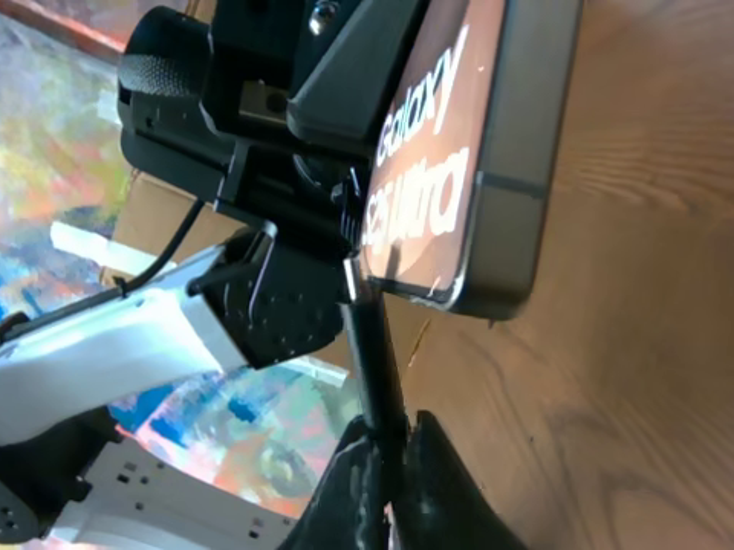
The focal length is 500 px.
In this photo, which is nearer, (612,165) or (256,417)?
(612,165)

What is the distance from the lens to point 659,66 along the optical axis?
52.1 cm

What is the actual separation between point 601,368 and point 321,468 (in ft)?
2.445

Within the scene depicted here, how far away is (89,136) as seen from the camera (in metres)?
0.851

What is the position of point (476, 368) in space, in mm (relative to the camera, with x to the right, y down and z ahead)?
(150, 128, 673)

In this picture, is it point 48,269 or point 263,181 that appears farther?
point 48,269

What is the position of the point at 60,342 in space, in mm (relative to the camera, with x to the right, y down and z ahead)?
(-177, 39, 290)

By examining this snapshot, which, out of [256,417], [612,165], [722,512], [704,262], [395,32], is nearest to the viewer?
[395,32]

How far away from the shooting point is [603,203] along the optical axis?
20.66 inches

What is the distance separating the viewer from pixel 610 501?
0.356 meters

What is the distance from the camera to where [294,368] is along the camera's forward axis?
3.182 ft

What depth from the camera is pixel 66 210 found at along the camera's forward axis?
0.877 metres

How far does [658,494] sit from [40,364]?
39.6 cm

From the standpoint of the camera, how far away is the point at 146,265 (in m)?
0.888

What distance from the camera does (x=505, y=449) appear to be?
1.709 ft

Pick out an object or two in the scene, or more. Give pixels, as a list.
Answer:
- cable (364, 344)

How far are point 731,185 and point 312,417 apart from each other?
0.825 metres

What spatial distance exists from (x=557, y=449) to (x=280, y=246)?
0.339m
